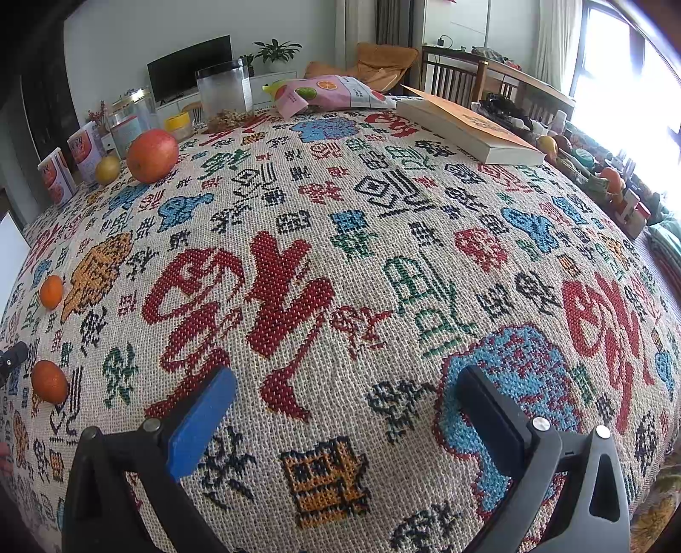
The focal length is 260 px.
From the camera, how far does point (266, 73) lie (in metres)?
1.823

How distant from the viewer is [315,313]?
134 millimetres

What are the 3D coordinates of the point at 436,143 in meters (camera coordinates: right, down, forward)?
(0.113, -0.183, 0.271)

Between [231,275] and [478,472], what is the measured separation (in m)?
0.168

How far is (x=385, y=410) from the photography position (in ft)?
0.343

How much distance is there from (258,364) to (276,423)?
1.19 inches

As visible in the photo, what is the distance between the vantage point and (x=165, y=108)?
1.637 metres

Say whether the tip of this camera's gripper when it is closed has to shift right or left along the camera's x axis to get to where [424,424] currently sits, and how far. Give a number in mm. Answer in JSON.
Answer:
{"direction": "right", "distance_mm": 34}

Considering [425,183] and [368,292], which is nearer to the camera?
[368,292]

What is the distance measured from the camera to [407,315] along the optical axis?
5.24 inches

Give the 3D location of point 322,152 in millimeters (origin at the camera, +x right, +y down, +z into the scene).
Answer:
(-23, -147, 246)

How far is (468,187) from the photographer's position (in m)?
0.212

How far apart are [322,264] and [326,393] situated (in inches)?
2.90

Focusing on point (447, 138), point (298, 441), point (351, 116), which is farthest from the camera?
point (351, 116)

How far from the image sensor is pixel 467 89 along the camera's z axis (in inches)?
50.31

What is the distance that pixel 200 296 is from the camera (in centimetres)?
14.0

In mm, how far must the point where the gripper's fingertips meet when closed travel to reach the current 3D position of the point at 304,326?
29

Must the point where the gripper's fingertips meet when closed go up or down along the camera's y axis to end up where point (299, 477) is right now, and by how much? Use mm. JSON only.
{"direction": "down", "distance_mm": 39}

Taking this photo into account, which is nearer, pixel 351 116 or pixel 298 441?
pixel 298 441

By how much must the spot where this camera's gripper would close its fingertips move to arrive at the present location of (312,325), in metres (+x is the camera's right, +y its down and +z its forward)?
(-0.017, -0.020, 0.001)

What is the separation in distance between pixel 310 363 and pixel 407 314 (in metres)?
0.055

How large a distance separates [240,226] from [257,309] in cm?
7.5

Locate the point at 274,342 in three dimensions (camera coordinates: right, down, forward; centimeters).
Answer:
(-3.4, 2.4, 12.4)

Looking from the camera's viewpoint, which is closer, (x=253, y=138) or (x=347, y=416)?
(x=347, y=416)

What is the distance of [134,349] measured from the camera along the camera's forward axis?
0.381ft

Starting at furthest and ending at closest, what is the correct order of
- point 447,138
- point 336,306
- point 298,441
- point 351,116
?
point 351,116, point 447,138, point 336,306, point 298,441

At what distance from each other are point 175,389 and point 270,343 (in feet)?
0.189
